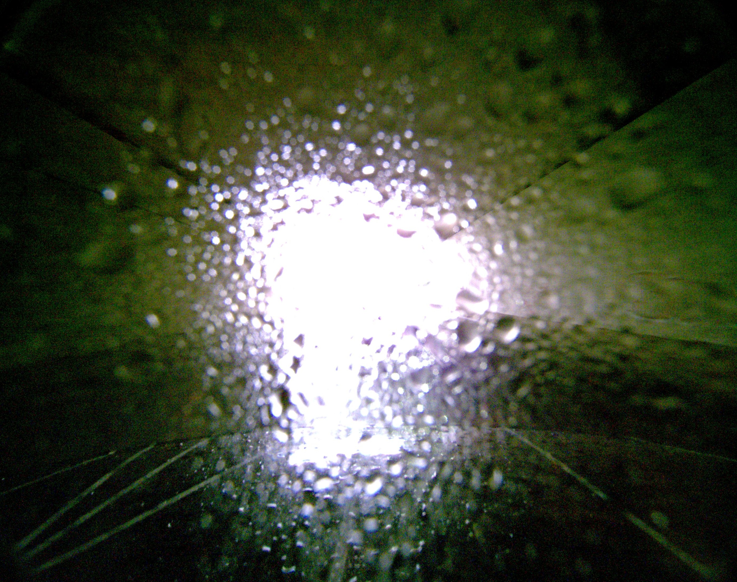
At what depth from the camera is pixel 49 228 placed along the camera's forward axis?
5.27 metres

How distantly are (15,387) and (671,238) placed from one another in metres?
13.9

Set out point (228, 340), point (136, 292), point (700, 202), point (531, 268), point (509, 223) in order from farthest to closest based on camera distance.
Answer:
point (509, 223), point (531, 268), point (228, 340), point (136, 292), point (700, 202)

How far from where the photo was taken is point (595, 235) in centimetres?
857

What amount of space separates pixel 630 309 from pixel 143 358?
12952 millimetres

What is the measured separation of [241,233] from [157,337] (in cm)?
678

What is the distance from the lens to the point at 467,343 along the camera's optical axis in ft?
25.8

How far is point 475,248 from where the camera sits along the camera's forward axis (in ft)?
60.4

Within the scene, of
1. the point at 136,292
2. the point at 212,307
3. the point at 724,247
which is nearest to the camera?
the point at 724,247

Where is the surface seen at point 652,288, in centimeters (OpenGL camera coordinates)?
(746, 14, -683)

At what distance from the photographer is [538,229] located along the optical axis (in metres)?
11.5

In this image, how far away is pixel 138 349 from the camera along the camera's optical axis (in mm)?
7116

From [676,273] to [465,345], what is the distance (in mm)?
5240

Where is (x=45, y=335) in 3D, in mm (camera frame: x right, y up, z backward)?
(-6543, -841, -5224)

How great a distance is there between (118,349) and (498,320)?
1418 centimetres

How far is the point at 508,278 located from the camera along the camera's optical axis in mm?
14047

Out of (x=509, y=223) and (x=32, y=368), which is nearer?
(x=32, y=368)

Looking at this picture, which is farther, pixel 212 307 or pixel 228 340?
pixel 212 307

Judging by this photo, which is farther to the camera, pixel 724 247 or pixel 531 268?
pixel 531 268

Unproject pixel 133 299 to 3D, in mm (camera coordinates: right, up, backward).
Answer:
(-6515, -146, -7126)

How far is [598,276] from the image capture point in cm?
846

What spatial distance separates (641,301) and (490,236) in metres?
9.73

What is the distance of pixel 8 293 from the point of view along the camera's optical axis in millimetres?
4692
